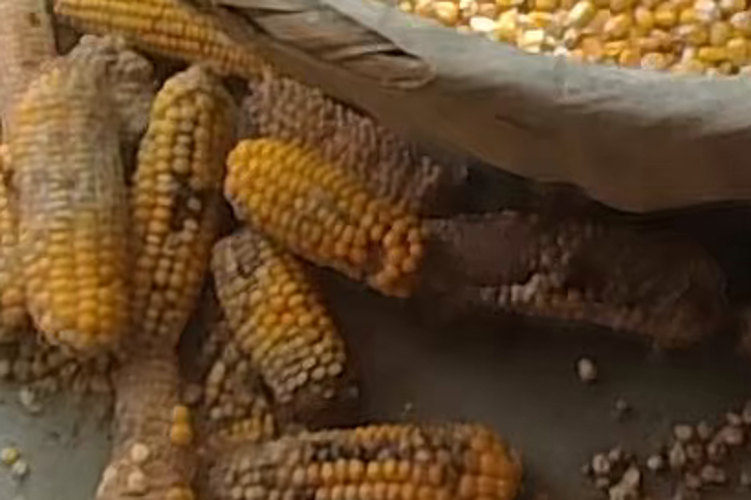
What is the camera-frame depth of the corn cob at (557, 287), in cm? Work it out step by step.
Opposite edges: (426, 249), (728, 297)
True span parallel to the image plane ≈ 14.1 cm
Span in the image = √((728 - 426)² + (297 - 249)²) = 306 px
Focal length ≈ 1110 px
Depth = focal length · true span / span in the image = 1110 · 14.1 / 306 = 51.1 cm
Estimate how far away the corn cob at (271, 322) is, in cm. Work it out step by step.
Opposite edges: (230, 234), (323, 408)
True span parallel to the image plane ≈ 9.2 cm
Span in the image = √((323 - 230)² + (408 - 234)²) = 197 px
Depth = focal length · true span / span in the image = 1110 · 9.2 / 197 = 51.8 cm
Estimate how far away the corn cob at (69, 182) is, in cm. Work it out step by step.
Opposite edges: (61, 54), (87, 360)
True span parallel to the image plane ≈ 13.6 cm
Span in the image = √((87 - 61)² + (360 - 54)²) = 307 px
Depth = focal length · true span / span in the image = 1110 · 13.6 / 307 = 49.2 cm
